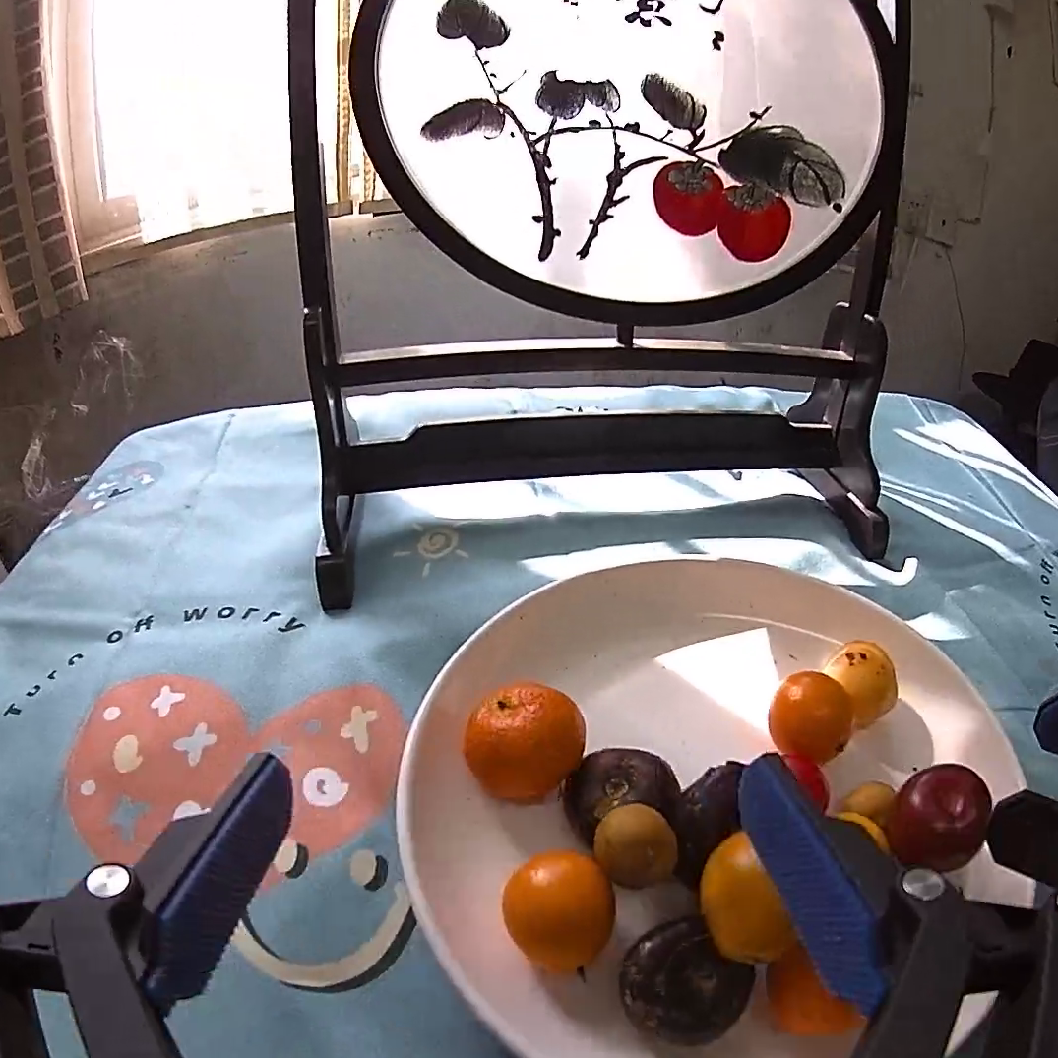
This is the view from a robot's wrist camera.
1. What's farther from the viewpoint: the round painted screen or the dark red plum?
The round painted screen is the more distant one.
2. Tell me if the mandarin is wider than 3 cm.
Yes.
3. Compute the norm of the vector from the mandarin at (525, 740) to the white plate at (670, 614).
It's about 11.8 cm.
